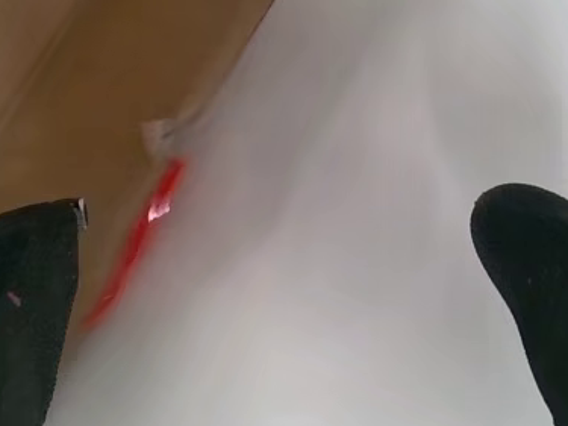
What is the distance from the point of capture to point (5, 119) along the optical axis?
17.7 cm

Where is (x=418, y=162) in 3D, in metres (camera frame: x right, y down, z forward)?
(0.031, -0.012, 0.141)

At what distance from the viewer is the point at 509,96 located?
137 mm

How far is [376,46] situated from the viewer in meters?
0.149

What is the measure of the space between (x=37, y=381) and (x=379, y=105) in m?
0.101

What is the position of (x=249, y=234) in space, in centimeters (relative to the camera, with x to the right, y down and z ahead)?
(-0.9, 0.5, 15.4)

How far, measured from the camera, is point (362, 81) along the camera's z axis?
0.488 feet

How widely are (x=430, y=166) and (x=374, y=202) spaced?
1.5cm

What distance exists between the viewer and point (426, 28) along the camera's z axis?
5.74 inches

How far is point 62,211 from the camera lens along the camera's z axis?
0.288 ft

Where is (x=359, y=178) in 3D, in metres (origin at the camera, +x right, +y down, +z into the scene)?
(0.018, -0.009, 0.145)

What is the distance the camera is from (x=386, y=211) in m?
0.141

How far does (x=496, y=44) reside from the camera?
140 millimetres

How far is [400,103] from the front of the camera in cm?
14.5
